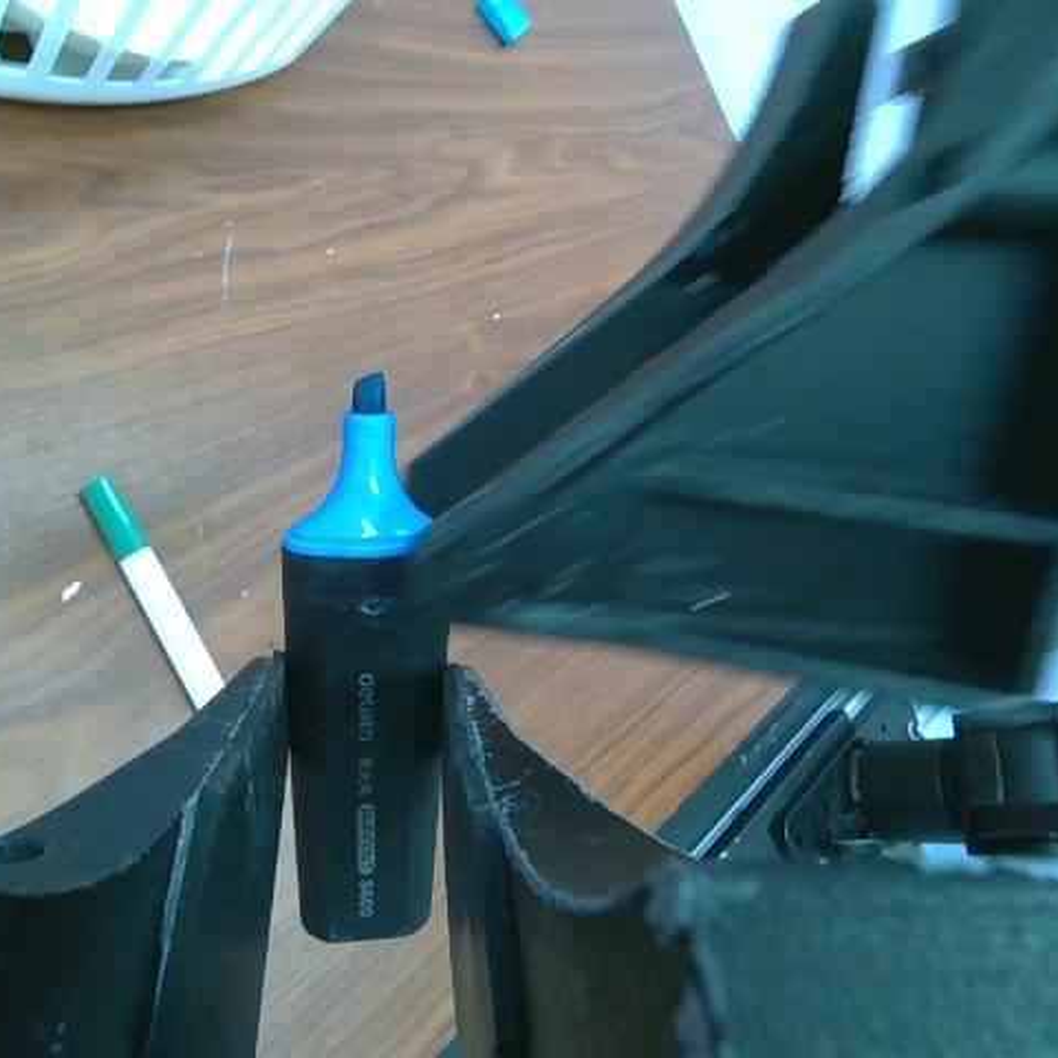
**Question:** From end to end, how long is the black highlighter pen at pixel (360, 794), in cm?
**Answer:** about 9 cm

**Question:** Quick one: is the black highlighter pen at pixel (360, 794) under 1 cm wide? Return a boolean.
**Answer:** false

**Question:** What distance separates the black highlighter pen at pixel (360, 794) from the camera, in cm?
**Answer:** about 14 cm

